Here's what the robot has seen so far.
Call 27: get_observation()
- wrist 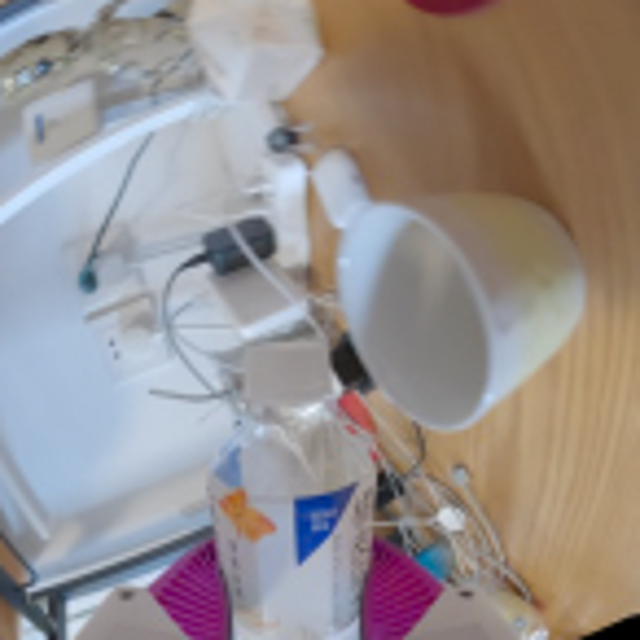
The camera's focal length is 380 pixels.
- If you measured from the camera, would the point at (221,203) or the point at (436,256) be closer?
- The point at (436,256), I think.
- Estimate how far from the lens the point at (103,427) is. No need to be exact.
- The point at (103,427) sits about 407 mm away.
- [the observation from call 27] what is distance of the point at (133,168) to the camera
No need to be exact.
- Somewhere near 384 mm.
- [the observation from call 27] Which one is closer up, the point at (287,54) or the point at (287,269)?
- The nearer one is the point at (287,54).
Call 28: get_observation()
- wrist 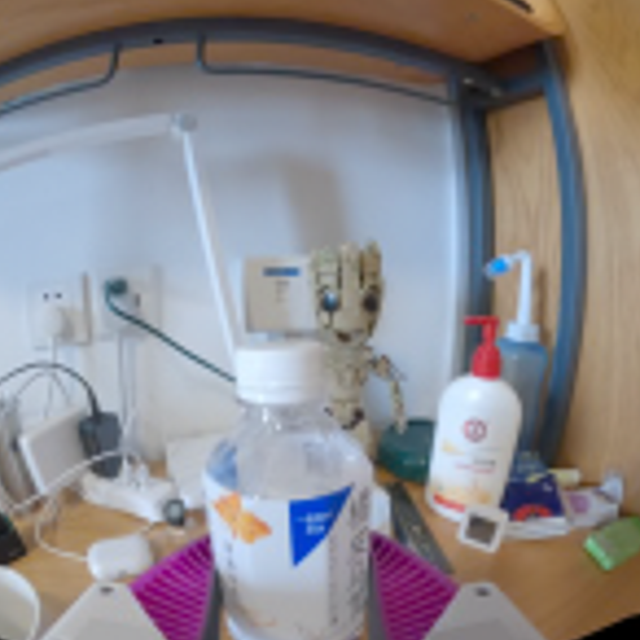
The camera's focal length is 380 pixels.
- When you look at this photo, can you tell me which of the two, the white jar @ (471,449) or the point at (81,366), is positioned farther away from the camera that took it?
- Looks like the point at (81,366).
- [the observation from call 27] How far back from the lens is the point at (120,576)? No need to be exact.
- About 388 mm from the camera.
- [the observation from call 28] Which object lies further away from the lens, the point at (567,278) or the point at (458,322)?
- My answer is the point at (458,322).
